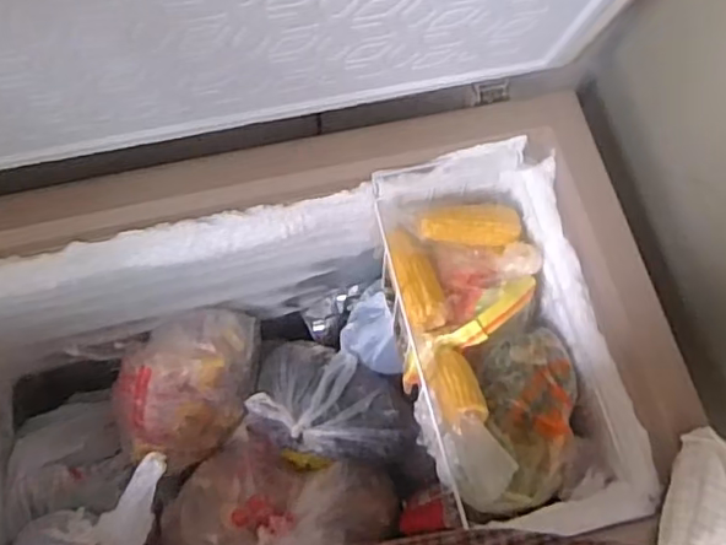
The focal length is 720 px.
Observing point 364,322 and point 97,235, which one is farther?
point 364,322

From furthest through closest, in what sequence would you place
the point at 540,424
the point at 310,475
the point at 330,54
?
1. the point at 310,475
2. the point at 540,424
3. the point at 330,54

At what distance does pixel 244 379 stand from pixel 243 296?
0.12 m

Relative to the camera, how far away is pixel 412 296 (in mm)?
804

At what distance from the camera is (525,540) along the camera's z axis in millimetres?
350

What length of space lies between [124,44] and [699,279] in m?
0.64

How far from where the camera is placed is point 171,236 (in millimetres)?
770

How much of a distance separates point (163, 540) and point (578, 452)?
1.911ft

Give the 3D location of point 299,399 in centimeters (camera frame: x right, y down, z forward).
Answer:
(-9.1, 18.4, 103.8)

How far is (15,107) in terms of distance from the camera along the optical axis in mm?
578

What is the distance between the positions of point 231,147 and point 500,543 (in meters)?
0.67

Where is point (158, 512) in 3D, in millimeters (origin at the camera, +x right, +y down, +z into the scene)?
(-301, 354, 1058)

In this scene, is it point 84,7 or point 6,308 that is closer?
point 84,7

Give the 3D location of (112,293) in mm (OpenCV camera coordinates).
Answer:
(-314, 27, 898)

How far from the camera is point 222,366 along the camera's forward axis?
1011 mm

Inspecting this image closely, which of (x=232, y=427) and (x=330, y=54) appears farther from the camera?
(x=232, y=427)

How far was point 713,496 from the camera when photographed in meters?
0.65

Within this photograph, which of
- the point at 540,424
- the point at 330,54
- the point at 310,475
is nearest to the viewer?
the point at 330,54

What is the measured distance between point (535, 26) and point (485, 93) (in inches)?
6.48

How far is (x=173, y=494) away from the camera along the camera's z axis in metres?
1.06

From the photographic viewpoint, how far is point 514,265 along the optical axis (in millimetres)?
804

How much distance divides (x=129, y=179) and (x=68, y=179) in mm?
67

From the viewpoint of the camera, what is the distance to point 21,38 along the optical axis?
487 millimetres
